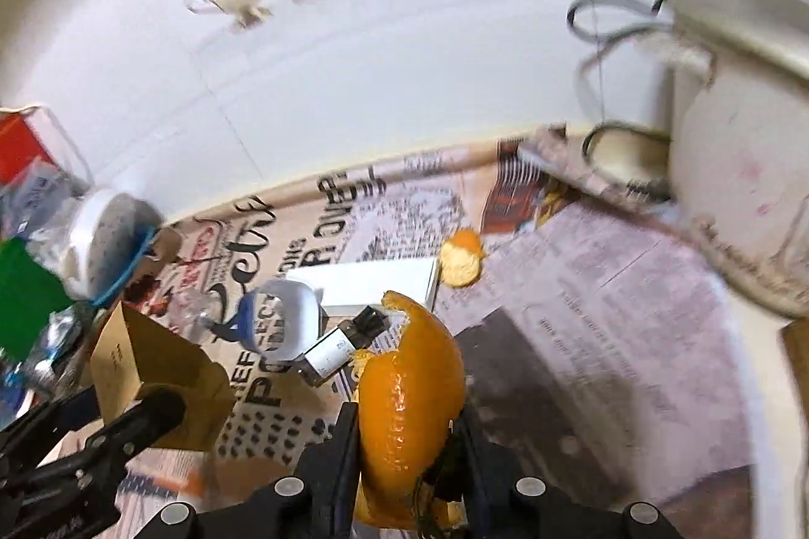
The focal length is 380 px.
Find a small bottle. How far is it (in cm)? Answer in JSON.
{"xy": [340, 345], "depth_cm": 29.8}
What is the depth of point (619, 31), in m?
0.246
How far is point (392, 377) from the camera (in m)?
0.105
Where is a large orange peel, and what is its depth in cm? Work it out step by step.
Location: (410, 400)
Edges: (358, 401), (449, 429)
Size in pixels = sqrt((449 - 358)**2 + (429 - 401)**2) = 95 px
Actual size ~ 2.7 cm
Depth = focal length * actual size / size in pixels = 380 * 2.7 / 95 = 10.8 cm
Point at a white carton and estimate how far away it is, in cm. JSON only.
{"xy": [361, 279], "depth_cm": 34.0}
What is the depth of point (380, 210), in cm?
42.5
